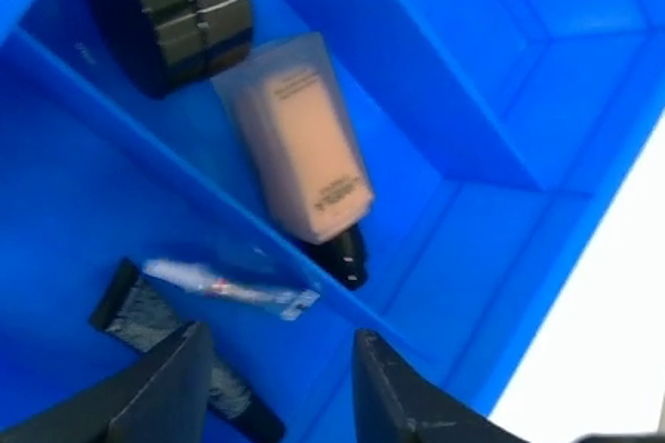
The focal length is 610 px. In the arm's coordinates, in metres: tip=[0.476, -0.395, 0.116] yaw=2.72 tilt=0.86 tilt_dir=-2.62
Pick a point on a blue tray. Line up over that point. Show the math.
Blue tray: pixel (514, 36)
Going straight down, the gripper lands at: (157, 276)
Offset right in the picture ≈ 0.181 m
Offset up in the picture ≈ 0.097 m
Picture right, in the arm's axes = (cos(yaw), sin(yaw)) = (cos(2.72), sin(2.72)) = (-0.912, 0.409)
Picture up, in the arm's axes = (-sin(yaw), cos(yaw)) = (-0.409, -0.912)
Move = offset right × picture right + offset up × picture up = 0.181 × (-0.912, 0.409) + 0.097 × (-0.409, -0.912) = (-0.205, -0.014) m
Goal = tip + move = (0.476, -0.395) + (-0.205, -0.014) = (0.271, -0.409) m
Distance to move = √((-0.205)² + (-0.014)²) = 0.205 m
Lined up to begin with (within 0.02 m)? 0.205 ≥ 0.02, so no
